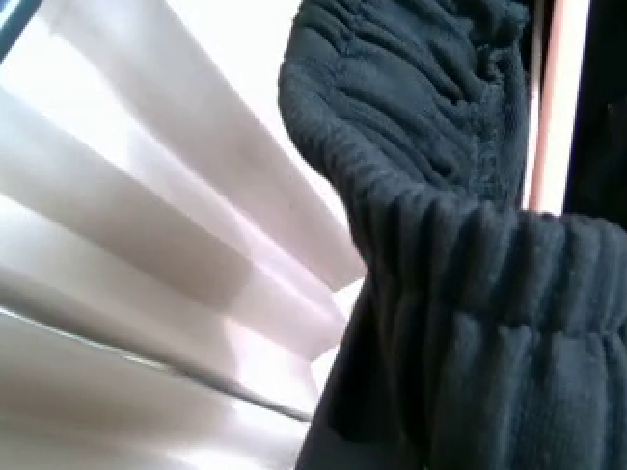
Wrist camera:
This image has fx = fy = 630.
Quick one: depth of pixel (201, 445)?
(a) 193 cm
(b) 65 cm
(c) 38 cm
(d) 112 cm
(d)
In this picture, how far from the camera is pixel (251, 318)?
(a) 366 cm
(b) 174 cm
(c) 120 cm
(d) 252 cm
(c)
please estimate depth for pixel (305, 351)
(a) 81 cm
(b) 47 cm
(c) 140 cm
(c)
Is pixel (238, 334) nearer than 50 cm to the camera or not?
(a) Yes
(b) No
(b)
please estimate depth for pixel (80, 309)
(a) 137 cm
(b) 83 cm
(b)
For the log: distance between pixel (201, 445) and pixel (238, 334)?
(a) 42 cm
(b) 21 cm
(b)
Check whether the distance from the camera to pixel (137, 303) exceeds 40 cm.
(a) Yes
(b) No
(a)
